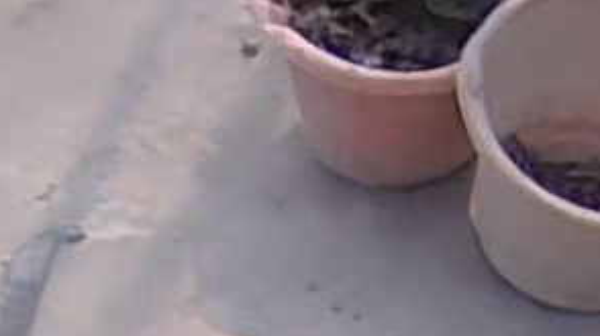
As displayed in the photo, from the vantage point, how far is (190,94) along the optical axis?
156.3 centimetres

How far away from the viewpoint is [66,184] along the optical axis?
1462mm

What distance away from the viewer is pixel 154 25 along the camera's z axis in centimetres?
165.1

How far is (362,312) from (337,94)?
211mm

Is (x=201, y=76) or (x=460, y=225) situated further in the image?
(x=201, y=76)

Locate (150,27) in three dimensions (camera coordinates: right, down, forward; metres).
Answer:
(-0.181, -0.170, 1.647)

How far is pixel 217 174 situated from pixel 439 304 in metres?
0.297

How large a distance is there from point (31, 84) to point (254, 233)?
0.389 metres

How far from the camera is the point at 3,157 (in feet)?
4.963

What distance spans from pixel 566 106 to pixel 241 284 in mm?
364

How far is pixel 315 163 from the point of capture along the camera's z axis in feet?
4.734

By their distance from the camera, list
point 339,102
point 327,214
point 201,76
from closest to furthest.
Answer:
point 339,102
point 327,214
point 201,76

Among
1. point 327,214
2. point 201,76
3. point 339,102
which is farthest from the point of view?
point 201,76

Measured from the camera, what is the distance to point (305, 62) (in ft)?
4.020

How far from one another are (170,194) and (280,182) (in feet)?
0.389

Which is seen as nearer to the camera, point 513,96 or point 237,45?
point 513,96

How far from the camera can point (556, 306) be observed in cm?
129.6

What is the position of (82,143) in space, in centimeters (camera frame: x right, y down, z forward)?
(-24.0, -2.7, 150.5)

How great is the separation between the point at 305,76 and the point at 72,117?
16.05 inches

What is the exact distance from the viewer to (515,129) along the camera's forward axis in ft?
4.440

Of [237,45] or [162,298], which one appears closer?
[162,298]

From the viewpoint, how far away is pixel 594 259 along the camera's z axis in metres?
1.281

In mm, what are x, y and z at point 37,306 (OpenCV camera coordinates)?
(-255, 135, 1321)
